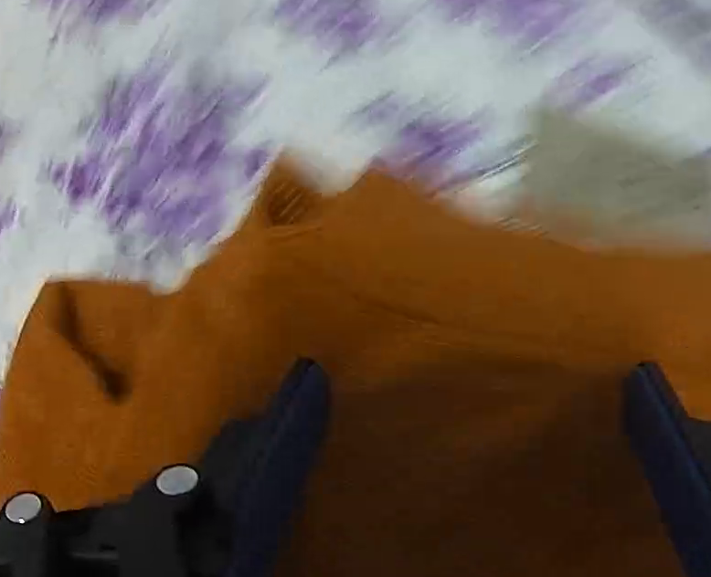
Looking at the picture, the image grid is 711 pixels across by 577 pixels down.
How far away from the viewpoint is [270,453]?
0.288 feet

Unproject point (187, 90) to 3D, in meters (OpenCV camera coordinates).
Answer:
(-0.057, -0.062, 0.170)

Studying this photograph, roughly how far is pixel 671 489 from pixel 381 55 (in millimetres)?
166

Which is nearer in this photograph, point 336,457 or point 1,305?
point 336,457

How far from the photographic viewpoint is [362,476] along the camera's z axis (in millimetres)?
112

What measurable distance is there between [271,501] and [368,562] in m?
0.03

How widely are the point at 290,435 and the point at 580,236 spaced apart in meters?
0.11

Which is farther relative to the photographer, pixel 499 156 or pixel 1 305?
pixel 499 156

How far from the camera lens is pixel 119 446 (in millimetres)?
100

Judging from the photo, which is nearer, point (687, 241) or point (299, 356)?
point (299, 356)

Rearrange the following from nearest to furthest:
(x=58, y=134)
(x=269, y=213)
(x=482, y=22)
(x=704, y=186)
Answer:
(x=269, y=213) < (x=58, y=134) < (x=704, y=186) < (x=482, y=22)

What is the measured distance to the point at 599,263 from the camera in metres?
0.14

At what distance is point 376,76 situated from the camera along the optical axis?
0.18 metres

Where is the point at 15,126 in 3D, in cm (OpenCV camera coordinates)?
(-11.3, -4.7, 15.2)

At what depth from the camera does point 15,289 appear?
136mm

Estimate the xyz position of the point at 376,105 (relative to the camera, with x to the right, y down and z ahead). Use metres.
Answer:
(0.006, -0.060, 0.179)

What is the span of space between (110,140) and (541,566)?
16.2 cm

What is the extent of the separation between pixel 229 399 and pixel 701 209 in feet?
0.55

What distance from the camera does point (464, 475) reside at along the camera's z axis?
4.44 inches

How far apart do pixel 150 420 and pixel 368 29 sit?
15.6 centimetres

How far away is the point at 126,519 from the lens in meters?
0.07

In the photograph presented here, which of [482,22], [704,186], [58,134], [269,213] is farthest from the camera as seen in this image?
[482,22]

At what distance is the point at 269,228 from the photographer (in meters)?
0.13
